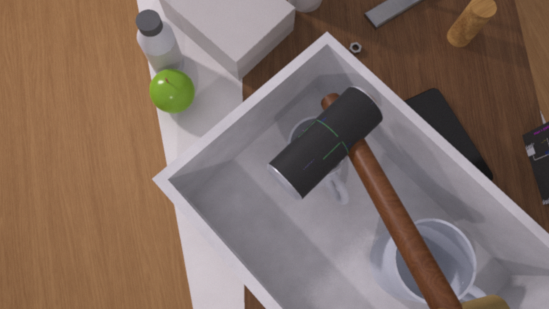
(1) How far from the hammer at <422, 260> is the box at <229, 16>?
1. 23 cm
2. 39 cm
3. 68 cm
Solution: 2
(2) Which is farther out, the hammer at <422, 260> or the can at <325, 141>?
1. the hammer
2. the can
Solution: 2
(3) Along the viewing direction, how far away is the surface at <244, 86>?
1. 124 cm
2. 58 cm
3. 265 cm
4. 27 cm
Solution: 2
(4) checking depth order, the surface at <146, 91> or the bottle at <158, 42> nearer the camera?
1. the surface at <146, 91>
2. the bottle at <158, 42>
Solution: 2
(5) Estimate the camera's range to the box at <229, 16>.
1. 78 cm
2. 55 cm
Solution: 2
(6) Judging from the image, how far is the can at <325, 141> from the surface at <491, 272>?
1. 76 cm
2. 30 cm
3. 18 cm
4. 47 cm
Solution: 2
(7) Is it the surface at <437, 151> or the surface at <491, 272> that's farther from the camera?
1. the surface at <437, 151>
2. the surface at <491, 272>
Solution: 2
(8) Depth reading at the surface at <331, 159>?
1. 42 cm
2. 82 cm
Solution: 1
